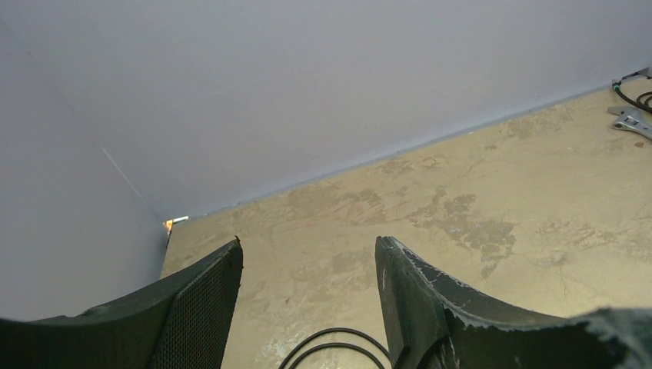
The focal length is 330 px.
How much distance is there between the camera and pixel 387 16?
597mm

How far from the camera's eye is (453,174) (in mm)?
645

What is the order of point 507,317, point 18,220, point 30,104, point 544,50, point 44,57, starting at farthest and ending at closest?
1. point 544,50
2. point 44,57
3. point 30,104
4. point 18,220
5. point 507,317

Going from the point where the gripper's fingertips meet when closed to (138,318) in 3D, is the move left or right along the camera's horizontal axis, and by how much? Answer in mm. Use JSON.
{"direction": "left", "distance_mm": 29}

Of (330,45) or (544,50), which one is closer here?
(330,45)

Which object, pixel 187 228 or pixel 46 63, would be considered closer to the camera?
pixel 46 63

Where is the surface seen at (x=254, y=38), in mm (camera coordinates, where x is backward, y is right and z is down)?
(-578, -136, -261)

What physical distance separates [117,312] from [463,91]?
762mm

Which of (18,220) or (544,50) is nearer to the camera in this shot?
(18,220)

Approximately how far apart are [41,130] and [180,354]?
606 millimetres

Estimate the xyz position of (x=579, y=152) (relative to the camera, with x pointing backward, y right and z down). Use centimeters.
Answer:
(-60.6, 46.0, -6.5)

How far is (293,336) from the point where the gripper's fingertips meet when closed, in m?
0.38

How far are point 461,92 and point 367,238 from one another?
0.39 m

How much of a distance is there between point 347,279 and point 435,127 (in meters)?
0.42

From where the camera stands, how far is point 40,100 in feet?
1.71

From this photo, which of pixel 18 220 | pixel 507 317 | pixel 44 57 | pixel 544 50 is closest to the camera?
pixel 507 317

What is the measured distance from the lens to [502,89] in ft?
2.39

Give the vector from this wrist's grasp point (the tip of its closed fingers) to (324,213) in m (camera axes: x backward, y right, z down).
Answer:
(-0.501, -0.006, 0.026)

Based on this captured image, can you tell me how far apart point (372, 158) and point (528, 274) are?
396 mm

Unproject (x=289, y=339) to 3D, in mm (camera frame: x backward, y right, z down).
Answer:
(-468, -59, 216)

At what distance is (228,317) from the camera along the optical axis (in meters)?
0.12

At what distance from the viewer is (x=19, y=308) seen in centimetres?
38.9

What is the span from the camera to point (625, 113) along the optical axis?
643mm

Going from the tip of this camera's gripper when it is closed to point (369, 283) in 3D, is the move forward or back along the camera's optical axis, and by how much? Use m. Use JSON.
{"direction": "forward", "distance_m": 0.357}

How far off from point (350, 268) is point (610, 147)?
522 millimetres

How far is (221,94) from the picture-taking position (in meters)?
0.62

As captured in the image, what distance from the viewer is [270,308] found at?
20.25 inches
